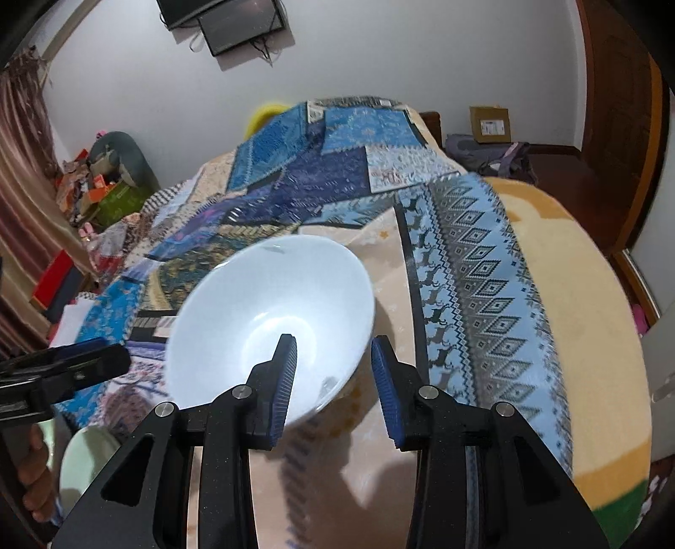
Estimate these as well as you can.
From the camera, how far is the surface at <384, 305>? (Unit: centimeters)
About 18.5 centimeters from the camera.
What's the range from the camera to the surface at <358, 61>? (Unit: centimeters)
Roughly 97.6 centimeters from the viewpoint.
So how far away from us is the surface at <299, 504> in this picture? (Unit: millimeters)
Close to 103 millimeters.
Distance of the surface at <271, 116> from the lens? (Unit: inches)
About 47.2 inches from the camera.
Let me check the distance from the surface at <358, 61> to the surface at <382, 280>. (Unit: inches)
~53.9 inches
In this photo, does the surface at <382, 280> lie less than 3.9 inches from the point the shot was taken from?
no
